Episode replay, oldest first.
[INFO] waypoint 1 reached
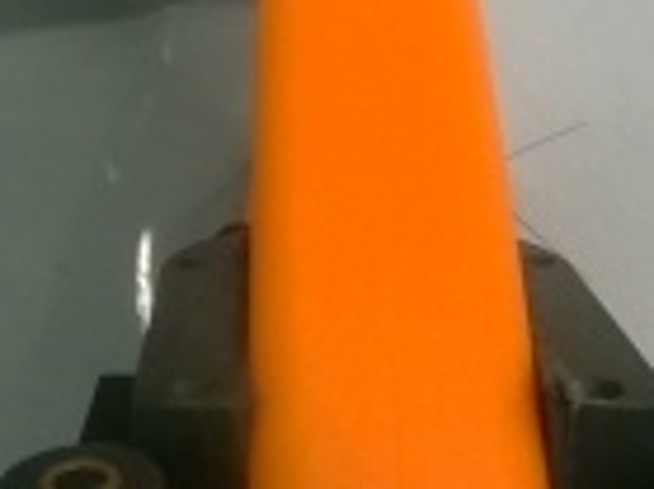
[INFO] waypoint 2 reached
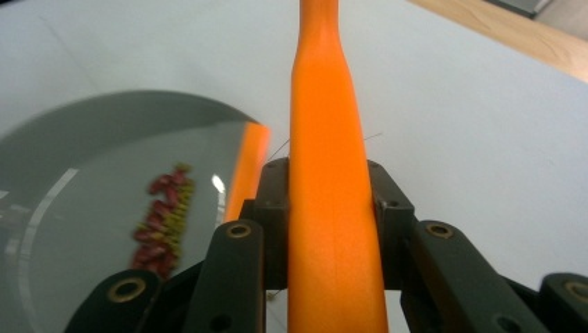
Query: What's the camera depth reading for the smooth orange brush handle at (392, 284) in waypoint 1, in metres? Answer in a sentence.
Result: The smooth orange brush handle at (392, 284) in waypoint 1 lies at roughly 0.085 metres from the camera.
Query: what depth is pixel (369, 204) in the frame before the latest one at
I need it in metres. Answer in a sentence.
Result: Along the camera's viewing axis, pixel (369, 204) in the frame before the latest one is 0.089 metres out.
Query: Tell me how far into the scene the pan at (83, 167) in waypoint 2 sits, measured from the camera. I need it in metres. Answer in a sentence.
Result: The distance between the lens and the pan at (83, 167) in waypoint 2 is 0.209 metres.
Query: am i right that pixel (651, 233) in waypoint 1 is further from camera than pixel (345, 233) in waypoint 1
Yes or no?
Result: Yes
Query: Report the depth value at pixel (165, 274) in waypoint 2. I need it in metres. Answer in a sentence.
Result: Measured from the camera, pixel (165, 274) in waypoint 2 is 0.168 metres away.
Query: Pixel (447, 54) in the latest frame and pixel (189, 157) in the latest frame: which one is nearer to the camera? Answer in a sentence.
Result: Out of pixel (447, 54) in the latest frame and pixel (189, 157) in the latest frame, closest to the camera is pixel (189, 157) in the latest frame.
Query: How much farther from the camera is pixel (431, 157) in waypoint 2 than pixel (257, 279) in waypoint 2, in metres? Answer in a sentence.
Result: Subtracting the depth of pixel (257, 279) in waypoint 2 from that of pixel (431, 157) in waypoint 2 gives 0.152 metres.
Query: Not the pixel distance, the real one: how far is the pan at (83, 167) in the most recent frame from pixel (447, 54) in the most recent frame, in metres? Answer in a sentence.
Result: A straight line from the pan at (83, 167) in the most recent frame to pixel (447, 54) in the most recent frame would be 0.306 metres long.
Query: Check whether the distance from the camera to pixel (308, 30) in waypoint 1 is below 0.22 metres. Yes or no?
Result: Yes
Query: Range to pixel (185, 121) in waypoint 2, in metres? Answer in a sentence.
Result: The camera sees pixel (185, 121) in waypoint 2 at a depth of 0.223 metres.
